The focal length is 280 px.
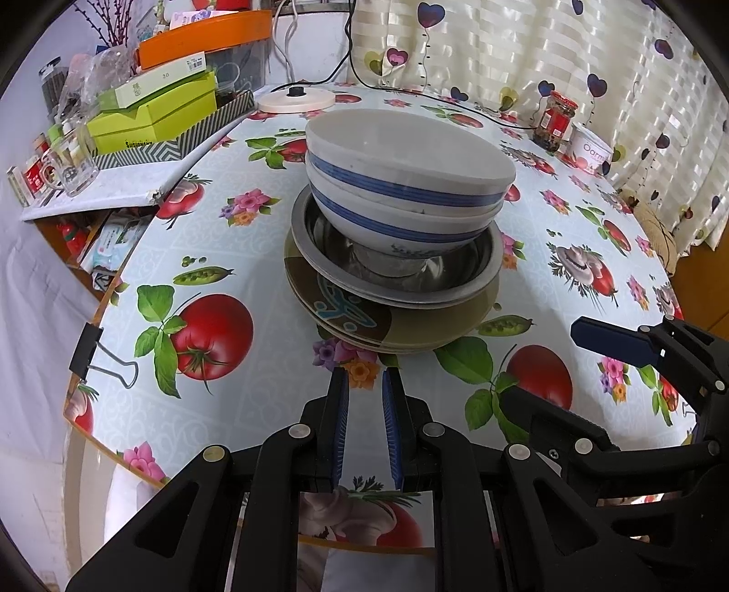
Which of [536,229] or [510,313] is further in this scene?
[536,229]

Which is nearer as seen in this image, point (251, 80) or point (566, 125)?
point (566, 125)

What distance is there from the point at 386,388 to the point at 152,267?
23.1 centimetres

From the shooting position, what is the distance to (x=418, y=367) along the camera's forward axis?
0.578 ft

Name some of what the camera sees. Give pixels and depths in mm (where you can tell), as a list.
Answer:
- red-capped jar (555, 121): 370 mm
- black knob (297, 91): 389 mm
- counter (136, 410): 140 mm
- white tub (590, 145)

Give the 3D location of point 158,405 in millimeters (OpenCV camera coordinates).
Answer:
(-139, 68, 145)

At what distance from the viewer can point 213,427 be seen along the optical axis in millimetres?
144

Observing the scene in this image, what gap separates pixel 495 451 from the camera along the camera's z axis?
0.070 meters

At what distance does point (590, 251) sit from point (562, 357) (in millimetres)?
184

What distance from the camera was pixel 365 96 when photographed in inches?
17.86

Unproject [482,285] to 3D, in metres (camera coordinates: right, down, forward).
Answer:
(0.062, -0.011, 0.136)

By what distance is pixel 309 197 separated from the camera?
160 mm

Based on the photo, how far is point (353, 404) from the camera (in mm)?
161

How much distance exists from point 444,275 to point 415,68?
1.903ft

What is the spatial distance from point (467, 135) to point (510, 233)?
0.141 meters

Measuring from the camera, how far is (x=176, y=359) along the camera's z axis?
0.164 meters

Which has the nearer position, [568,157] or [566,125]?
[566,125]

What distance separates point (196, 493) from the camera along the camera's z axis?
0.052 meters
